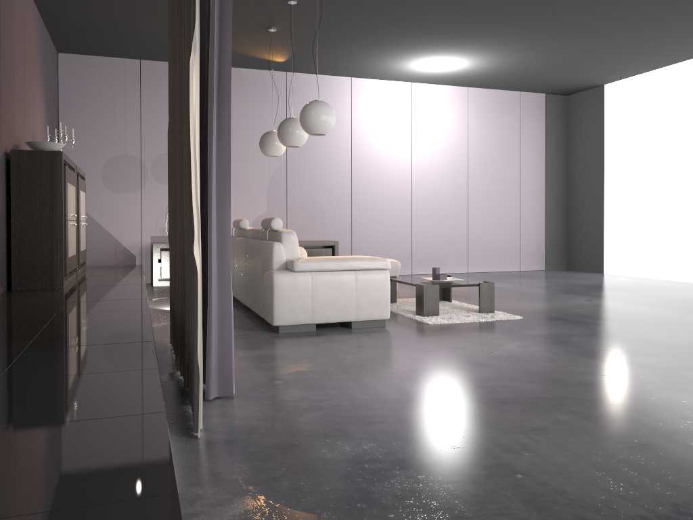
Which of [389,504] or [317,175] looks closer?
[389,504]

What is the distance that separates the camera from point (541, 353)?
370cm

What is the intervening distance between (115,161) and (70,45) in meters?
1.51

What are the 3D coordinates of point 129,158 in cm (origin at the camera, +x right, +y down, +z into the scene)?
(-289, -96, 798)

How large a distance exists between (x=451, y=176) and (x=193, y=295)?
763 centimetres

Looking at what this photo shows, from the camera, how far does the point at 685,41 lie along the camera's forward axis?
7265 mm

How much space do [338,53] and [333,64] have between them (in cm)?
56

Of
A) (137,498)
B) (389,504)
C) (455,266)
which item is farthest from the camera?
(455,266)

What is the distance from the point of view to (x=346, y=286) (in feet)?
14.9

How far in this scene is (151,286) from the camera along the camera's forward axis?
769cm

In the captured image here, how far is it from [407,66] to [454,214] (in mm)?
2537

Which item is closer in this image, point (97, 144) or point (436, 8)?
point (436, 8)

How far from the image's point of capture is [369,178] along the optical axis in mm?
9123

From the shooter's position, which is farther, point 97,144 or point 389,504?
point 97,144

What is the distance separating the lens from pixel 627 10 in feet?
20.3

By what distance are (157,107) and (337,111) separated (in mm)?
2565

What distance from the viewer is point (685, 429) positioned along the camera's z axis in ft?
7.68

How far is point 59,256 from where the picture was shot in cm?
467

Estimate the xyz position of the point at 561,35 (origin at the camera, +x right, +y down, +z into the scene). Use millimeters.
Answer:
(2516, -2280, 7019)

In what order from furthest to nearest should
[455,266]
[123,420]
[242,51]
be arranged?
1. [455,266]
2. [242,51]
3. [123,420]

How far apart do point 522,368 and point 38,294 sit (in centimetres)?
337

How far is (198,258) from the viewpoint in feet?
7.35

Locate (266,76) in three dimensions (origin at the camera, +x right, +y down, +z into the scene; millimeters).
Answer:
(-1148, -2196, 8579)
